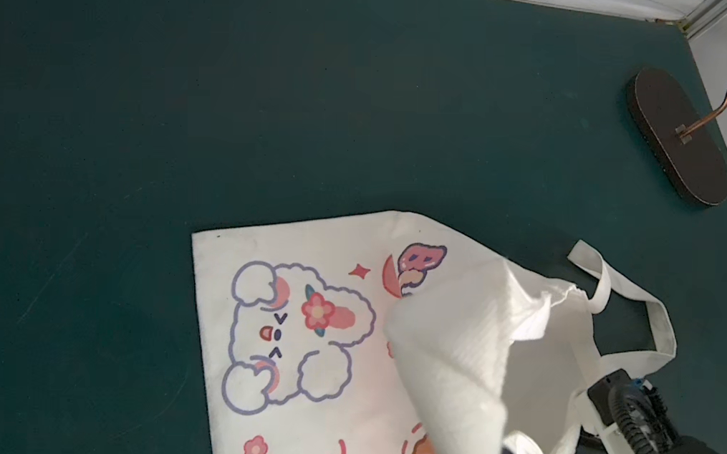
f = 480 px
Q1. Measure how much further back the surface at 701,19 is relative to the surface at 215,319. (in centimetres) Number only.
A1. 29.7

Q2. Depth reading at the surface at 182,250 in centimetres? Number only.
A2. 43.5

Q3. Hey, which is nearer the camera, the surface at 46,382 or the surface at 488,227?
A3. surface at 46,382

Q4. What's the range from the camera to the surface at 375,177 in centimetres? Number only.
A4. 49.5

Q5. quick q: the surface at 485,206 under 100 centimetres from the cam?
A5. yep

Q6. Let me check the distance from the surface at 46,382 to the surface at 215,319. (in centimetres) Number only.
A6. 10.5

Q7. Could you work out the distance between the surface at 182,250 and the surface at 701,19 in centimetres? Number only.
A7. 85.6

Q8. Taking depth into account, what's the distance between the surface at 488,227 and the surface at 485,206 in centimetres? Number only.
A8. 2.3

